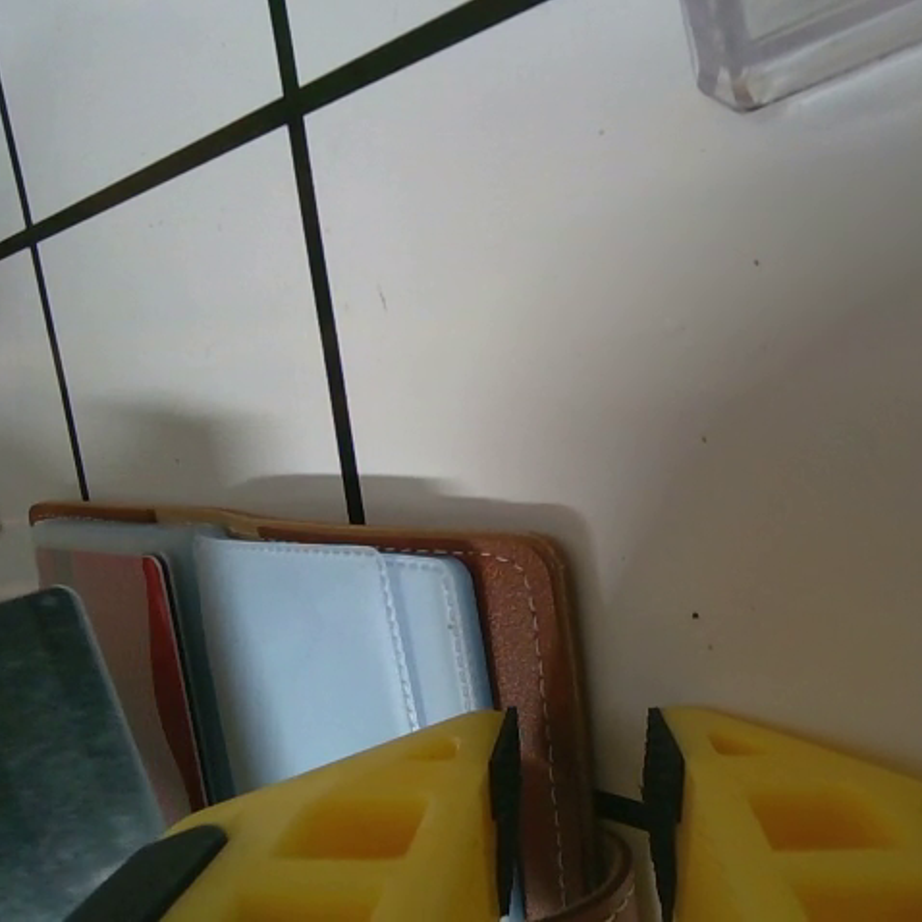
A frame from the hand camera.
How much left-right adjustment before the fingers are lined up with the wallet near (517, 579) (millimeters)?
9 mm to the left.
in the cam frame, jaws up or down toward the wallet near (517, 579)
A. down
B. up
B.
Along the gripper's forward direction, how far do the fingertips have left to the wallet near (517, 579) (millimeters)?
10 mm.
